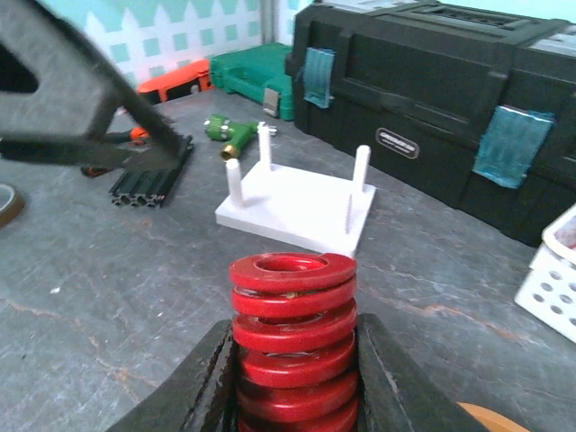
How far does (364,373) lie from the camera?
8.2 centimetres

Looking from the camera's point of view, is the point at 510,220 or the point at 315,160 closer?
the point at 510,220

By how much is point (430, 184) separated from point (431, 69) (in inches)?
5.22

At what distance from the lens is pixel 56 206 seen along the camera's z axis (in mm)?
413

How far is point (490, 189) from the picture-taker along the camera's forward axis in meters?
0.36

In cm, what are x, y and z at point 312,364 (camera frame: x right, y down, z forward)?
(0.6, 3.3, 7.6)

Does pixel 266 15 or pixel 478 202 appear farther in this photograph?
pixel 266 15

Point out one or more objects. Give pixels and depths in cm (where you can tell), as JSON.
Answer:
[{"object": "black extrusion", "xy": [148, 175]}, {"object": "large red spring", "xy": [292, 338], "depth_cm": 7.5}]

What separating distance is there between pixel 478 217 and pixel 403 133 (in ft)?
0.42

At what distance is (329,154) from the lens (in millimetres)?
508

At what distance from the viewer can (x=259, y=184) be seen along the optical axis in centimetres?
42.2

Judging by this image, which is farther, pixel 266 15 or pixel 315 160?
pixel 266 15

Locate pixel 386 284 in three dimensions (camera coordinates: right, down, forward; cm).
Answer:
(9.5, 6.6, 32.9)

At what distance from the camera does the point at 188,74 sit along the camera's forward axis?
0.67m

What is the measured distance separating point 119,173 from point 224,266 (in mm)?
233

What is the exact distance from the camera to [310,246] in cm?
35.9

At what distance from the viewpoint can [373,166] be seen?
47.9 cm

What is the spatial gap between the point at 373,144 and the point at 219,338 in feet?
1.37
